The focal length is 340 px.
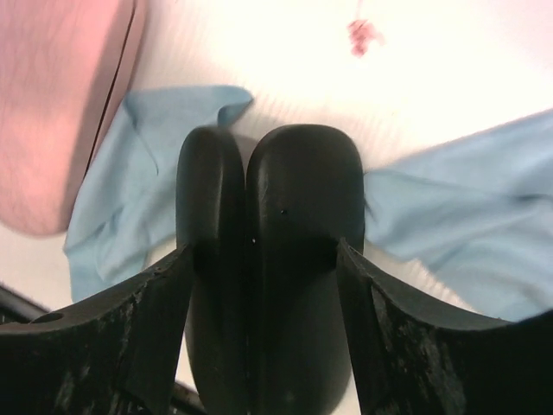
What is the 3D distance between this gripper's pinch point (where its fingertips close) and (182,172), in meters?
0.05

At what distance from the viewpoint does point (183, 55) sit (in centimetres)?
17.7

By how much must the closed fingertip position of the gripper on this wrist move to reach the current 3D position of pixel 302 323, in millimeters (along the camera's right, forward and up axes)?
(17, 3, -32)

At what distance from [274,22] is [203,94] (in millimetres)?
50

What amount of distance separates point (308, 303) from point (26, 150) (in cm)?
15.8

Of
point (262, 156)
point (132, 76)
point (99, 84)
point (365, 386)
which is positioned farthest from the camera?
point (132, 76)

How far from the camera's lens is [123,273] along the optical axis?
20.5 cm

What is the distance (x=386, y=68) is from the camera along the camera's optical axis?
15.7 centimetres

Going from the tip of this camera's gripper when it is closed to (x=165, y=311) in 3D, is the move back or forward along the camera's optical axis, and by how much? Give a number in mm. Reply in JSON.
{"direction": "back", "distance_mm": 39}

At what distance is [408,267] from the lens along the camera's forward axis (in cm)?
17.4

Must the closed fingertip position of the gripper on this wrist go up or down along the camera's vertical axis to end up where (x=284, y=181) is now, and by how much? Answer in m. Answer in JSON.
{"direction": "up", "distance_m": 0.031}

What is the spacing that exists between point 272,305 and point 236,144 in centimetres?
7.2

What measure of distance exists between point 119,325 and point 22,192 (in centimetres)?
14.1

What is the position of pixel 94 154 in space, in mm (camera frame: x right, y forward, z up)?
(-101, 184, 30)

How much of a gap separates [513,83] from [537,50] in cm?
1.5

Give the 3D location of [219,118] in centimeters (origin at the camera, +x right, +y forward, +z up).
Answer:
(-3.1, 17.6, 4.7)

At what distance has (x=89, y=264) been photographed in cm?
21.4

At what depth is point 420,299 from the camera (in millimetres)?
86

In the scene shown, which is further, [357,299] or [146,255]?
[146,255]

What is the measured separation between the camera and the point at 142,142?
0.19 m

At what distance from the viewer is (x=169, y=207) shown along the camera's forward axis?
18.8 cm

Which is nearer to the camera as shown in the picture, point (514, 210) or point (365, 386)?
point (365, 386)

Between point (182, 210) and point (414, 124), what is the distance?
4.53 inches

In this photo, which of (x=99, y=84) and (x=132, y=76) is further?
(x=132, y=76)

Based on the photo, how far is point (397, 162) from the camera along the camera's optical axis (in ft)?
0.54

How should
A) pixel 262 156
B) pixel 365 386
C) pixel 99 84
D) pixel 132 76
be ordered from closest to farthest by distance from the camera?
pixel 365 386 → pixel 262 156 → pixel 99 84 → pixel 132 76

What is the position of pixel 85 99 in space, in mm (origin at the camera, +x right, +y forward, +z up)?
(-93, 162, 53)
